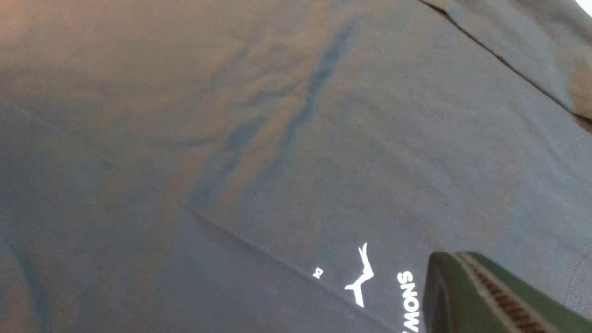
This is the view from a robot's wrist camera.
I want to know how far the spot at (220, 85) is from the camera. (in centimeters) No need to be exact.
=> approximately 29cm
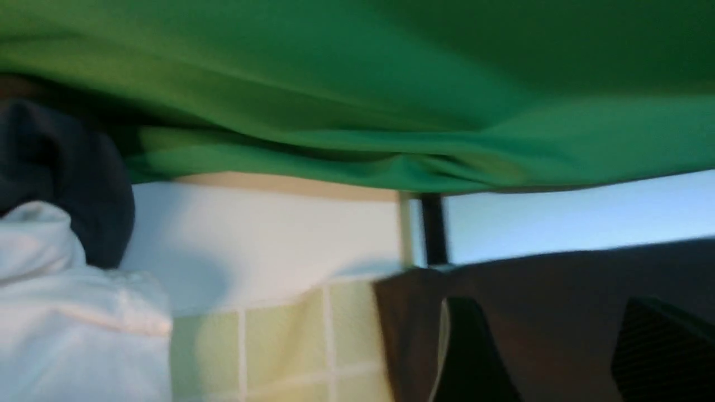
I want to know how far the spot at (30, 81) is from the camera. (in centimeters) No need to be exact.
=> approximately 18cm
